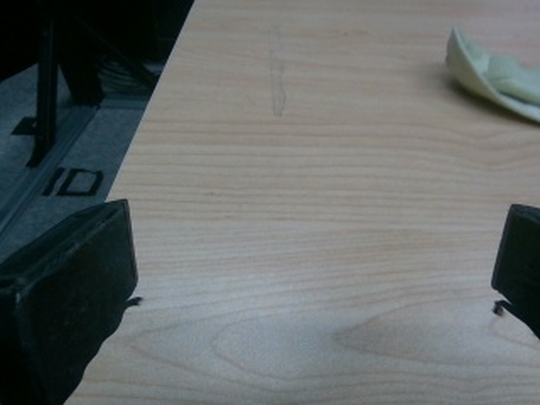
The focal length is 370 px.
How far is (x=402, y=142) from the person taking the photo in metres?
0.210

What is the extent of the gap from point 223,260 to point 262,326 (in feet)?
0.107

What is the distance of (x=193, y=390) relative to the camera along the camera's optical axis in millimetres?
114

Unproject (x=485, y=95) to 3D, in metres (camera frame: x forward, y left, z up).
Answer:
(0.236, -0.142, 0.071)

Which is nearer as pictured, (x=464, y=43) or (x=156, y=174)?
(x=156, y=174)

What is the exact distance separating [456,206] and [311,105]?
110 millimetres

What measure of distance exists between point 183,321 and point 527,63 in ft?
1.090

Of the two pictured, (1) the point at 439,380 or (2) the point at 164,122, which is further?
(2) the point at 164,122

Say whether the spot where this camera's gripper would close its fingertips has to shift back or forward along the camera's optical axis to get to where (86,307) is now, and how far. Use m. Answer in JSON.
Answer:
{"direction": "back", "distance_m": 0.043}

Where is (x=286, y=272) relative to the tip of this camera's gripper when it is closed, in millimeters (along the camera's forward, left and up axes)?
(32, 6, -20)

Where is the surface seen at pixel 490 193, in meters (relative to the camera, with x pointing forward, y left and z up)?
(0.181, -0.111, 0.005)

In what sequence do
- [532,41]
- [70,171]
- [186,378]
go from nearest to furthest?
[186,378], [532,41], [70,171]

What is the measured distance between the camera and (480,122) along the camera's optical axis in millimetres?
228

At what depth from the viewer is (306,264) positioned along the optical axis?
149mm

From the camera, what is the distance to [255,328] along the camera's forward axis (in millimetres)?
129

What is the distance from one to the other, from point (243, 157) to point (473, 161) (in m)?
0.126

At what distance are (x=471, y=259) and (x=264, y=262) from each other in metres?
0.088

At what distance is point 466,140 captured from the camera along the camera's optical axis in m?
0.213

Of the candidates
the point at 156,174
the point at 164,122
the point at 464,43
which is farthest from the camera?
the point at 464,43

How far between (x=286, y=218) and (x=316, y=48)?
19.4 centimetres

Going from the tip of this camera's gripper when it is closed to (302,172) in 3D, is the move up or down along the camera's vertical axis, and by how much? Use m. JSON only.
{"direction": "up", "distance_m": 0.023}

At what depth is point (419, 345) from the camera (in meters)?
0.125

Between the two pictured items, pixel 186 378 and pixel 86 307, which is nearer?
pixel 86 307

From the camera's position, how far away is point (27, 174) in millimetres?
1218

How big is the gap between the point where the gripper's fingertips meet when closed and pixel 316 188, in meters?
0.070

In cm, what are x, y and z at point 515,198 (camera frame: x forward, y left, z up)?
(17.9, -12.3, 0.2)

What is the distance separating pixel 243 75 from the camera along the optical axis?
26.4 centimetres
